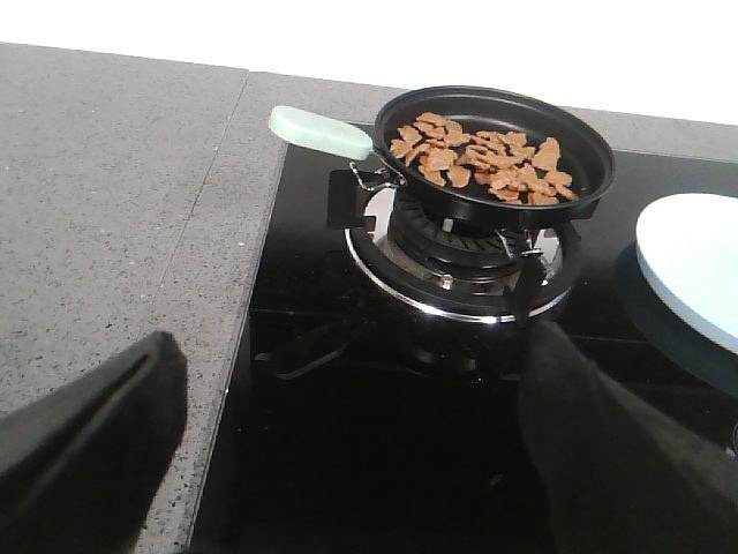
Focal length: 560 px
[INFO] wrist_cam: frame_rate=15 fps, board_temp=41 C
If I drew a straight line from the black frying pan at (509, 143) to pixel (409, 479), how long would it be? 0.252 metres
Which is closer to the camera if you compare pixel (596, 91) and the black frying pan at (509, 143)? The black frying pan at (509, 143)
Of the point at (484, 155) and pixel (19, 377), which lies nearer to the camera? Pixel (19, 377)
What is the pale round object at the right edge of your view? A plate.
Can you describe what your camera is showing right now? A black pan with a pale green handle, holding many small brown pieces, sits on a gas burner set in a glossy black cooktop, with a pale round plate to the right and a grey speckled counter around it.
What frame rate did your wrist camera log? The logged frame rate was 15 fps.
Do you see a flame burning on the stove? No, no flame is visible.
